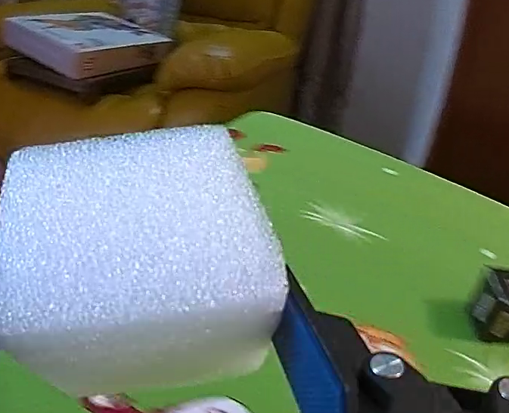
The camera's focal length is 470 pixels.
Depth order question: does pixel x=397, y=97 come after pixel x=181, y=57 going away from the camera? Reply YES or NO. YES.
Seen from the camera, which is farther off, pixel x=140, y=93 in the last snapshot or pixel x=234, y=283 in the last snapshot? Pixel x=140, y=93 in the last snapshot.
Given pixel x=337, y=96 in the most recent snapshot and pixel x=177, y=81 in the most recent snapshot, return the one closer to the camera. Pixel x=177, y=81 in the most recent snapshot.
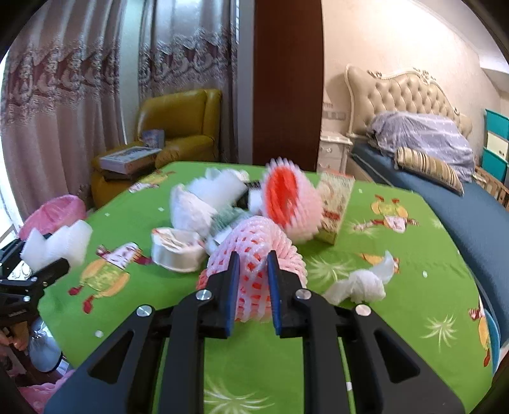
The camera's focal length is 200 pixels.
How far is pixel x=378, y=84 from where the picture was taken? Roughly 131.7 cm.
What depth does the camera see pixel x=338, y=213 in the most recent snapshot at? Roughly 24.8 cm.
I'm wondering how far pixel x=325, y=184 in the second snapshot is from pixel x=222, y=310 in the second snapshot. Roughly 24.4 cm.
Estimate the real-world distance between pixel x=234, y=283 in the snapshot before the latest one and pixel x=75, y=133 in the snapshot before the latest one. Roughly 102.3 cm.
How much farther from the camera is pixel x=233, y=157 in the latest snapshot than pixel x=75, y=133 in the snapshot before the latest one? 81.0 cm.
